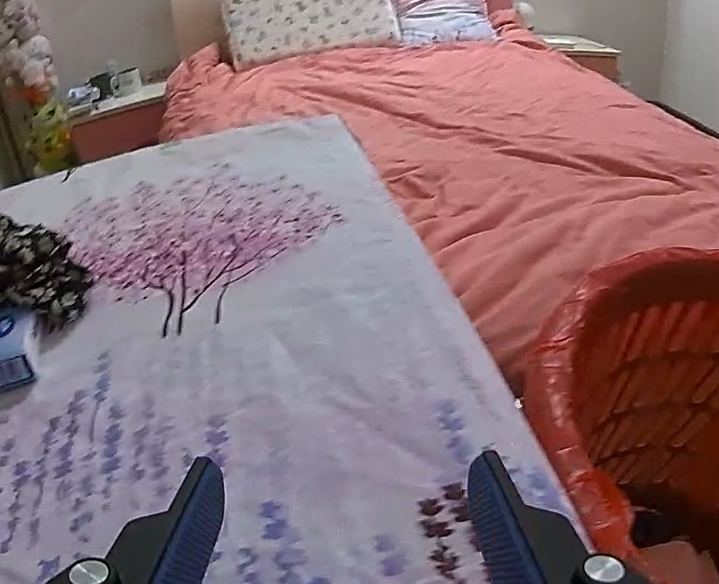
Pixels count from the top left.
Q1. How far apart are point (318, 247) and point (529, 316) in real space, point to point?
(A) 12.9 ft
(B) 6.2 ft
(C) 3.0 ft
(D) 1.4 ft
A1. D

Q2. How far apart are point (393, 32) and point (587, 61) in real space, point to point?
(A) 3.0 ft
(B) 4.9 ft
(C) 1.2 ft
(D) 1.9 ft
A2. A

Q3. How far apart are point (456, 10) and point (334, 77) in real space, point to point?
(A) 5.7 ft
(B) 2.6 ft
(C) 3.9 ft
(D) 1.8 ft
A3. B

Q4. what depth is point (318, 247) at
(A) 1.1 ft
(B) 4.8 ft
(C) 2.3 ft
A4. A

Q5. what is distance of point (393, 32) to the camera
(A) 2.4 ft
(B) 6.6 ft
(C) 3.3 ft
(D) 4.7 ft
A5. B

Q6. In terms of depth, which comes first from the camera: point (456, 10) or point (529, 316)?
(A) point (456, 10)
(B) point (529, 316)
A6. B

Q7. distance from camera to point (587, 61)?
(A) 7.2 ft
(B) 14.6 ft
A7. A

Q8. Which one is more distant from the lens: point (438, 151) or point (334, 77)?
(A) point (438, 151)
(B) point (334, 77)
A8. B

